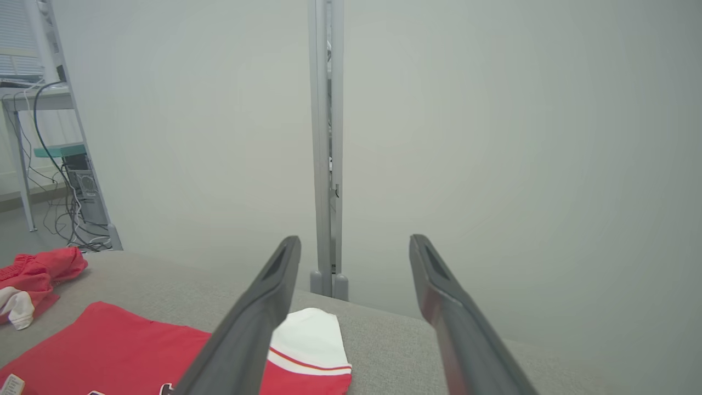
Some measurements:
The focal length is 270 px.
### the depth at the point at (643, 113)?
Approx. 16.1 in.

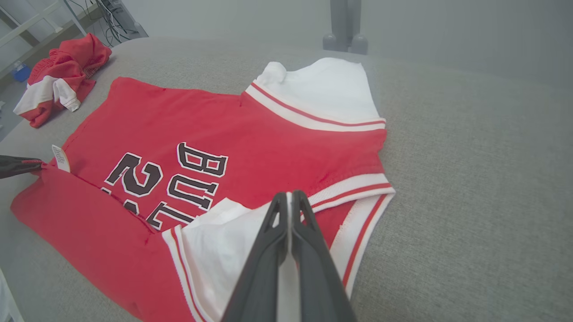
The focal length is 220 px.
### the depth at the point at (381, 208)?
Approx. 6.4 in.

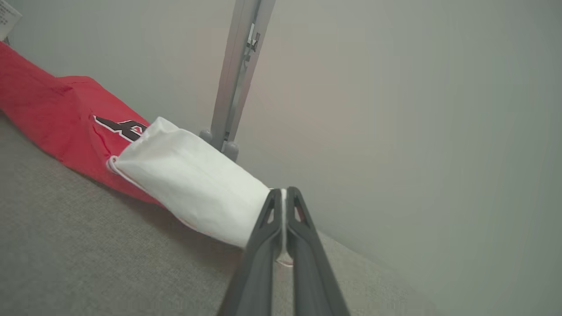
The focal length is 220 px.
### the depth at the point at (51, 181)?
Approx. 7.2 in.

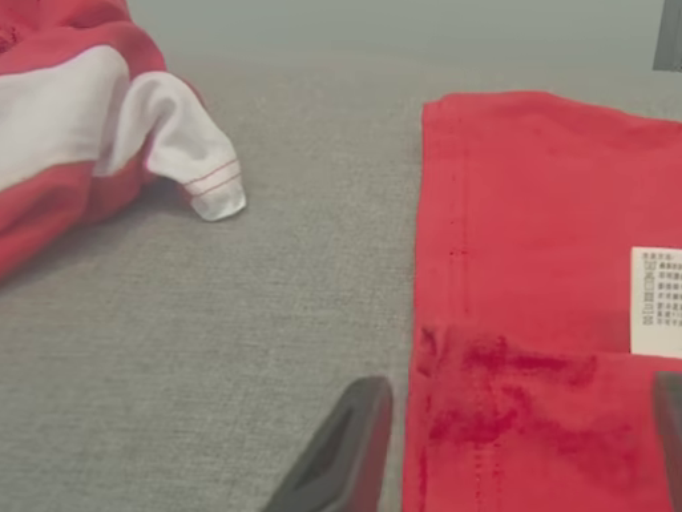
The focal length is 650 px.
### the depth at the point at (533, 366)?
Approx. 6.2 in.

